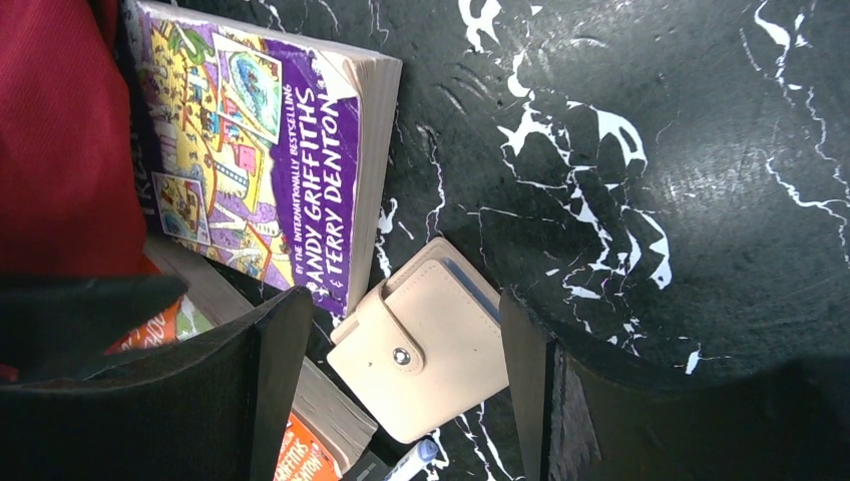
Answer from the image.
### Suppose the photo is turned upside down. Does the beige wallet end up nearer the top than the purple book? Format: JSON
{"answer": "yes"}

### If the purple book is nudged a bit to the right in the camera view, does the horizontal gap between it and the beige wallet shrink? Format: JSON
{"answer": "yes"}

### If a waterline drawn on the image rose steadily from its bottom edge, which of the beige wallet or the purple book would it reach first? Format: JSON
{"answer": "the beige wallet"}

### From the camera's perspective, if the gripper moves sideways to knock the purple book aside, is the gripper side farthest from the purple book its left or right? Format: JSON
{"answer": "right"}

